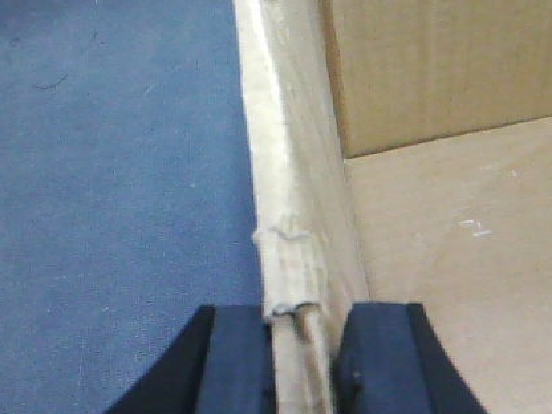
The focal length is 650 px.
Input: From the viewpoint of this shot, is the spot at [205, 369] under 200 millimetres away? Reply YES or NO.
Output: YES
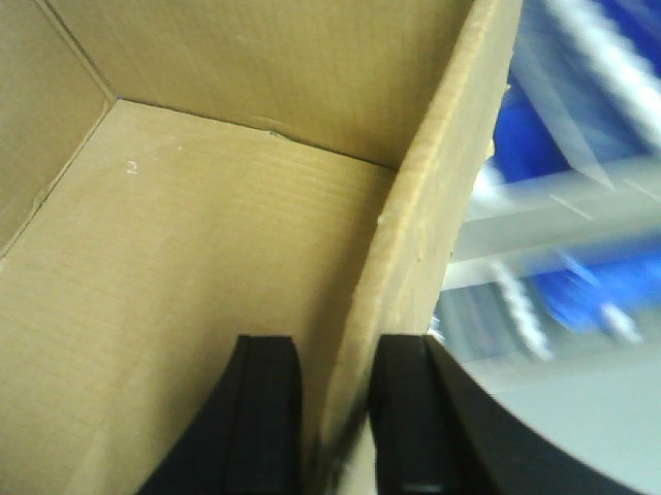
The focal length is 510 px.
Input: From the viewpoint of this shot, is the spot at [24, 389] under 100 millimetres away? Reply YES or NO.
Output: NO
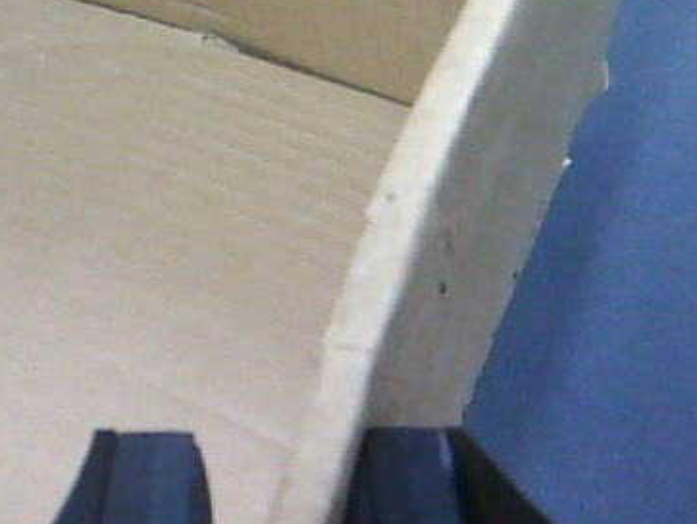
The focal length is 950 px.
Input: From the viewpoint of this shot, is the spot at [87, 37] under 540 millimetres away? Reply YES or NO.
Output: YES
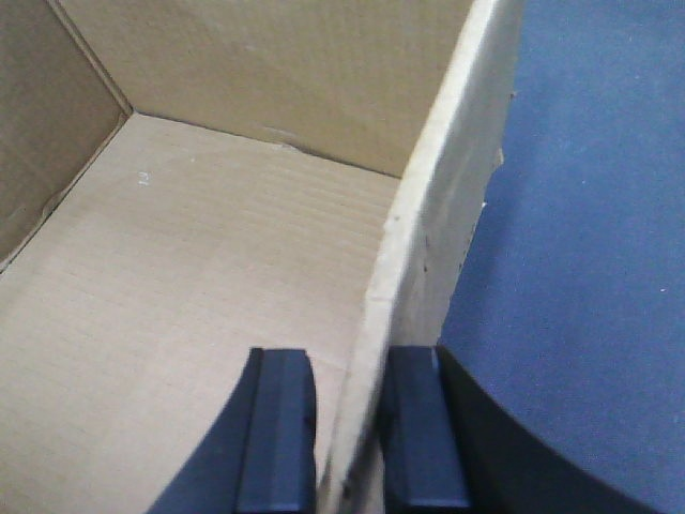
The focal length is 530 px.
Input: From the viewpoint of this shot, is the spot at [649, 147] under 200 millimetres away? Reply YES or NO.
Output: NO
